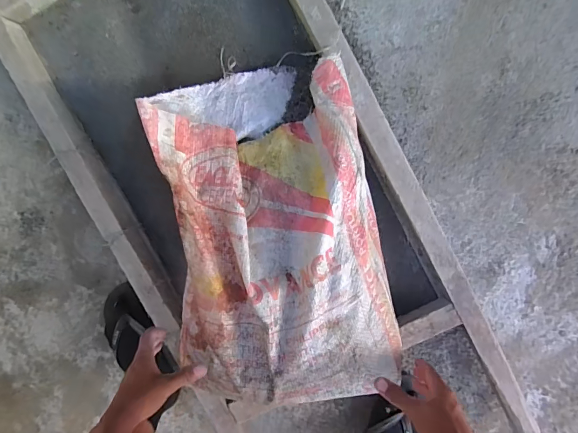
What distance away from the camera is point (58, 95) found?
24.84 inches

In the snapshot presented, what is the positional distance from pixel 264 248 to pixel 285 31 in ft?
1.245

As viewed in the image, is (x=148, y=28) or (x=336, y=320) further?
(x=148, y=28)

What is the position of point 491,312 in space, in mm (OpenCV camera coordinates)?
(383, 182, 700)

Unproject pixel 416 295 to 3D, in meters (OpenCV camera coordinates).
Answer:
(0.242, 0.151, 0.694)

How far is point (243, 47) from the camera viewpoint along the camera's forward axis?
2.034 ft

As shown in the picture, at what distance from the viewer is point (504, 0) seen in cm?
62.8

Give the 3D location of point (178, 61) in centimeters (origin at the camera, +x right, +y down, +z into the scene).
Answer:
(-19.7, -27.7, 63.7)

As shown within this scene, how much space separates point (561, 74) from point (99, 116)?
0.825 m

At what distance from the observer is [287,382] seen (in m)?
0.514

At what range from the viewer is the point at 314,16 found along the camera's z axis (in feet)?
1.892

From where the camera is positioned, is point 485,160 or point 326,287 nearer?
point 326,287

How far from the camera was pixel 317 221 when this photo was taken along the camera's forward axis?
1.744 ft

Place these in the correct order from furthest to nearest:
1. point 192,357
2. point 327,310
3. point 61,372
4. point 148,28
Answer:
point 61,372, point 148,28, point 192,357, point 327,310

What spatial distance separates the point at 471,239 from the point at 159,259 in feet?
1.914

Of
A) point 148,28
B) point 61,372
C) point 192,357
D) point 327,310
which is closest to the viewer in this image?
point 327,310

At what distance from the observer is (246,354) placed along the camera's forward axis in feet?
1.745

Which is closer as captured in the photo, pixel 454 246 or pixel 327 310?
pixel 327 310

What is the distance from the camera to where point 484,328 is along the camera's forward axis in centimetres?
63.6

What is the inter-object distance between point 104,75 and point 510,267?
832mm

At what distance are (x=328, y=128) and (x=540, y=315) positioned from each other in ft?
1.795

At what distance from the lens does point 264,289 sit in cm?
51.6

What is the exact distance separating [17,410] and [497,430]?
0.990 metres
